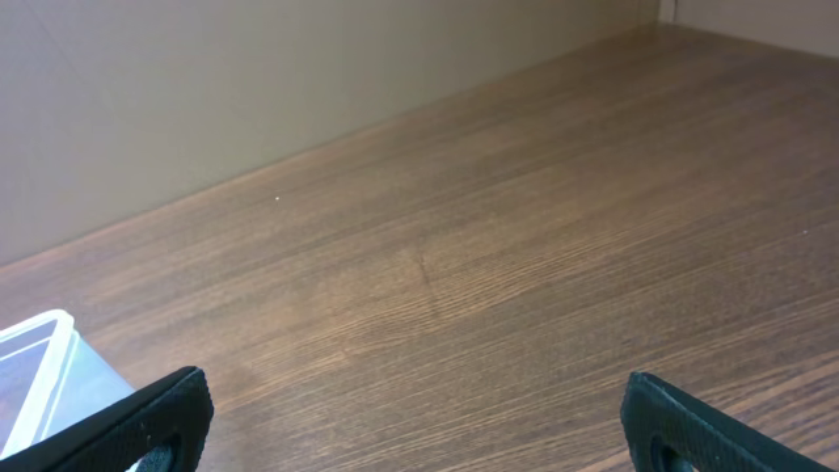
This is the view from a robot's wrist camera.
forward distance from the fingertips along the tool axis to the container located at 62,384	98mm
the container located at 62,384 lateral side vs the fingertips	left
